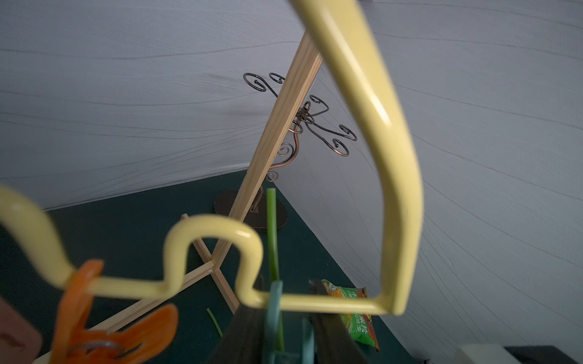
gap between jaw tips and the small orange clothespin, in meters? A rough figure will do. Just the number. 0.09
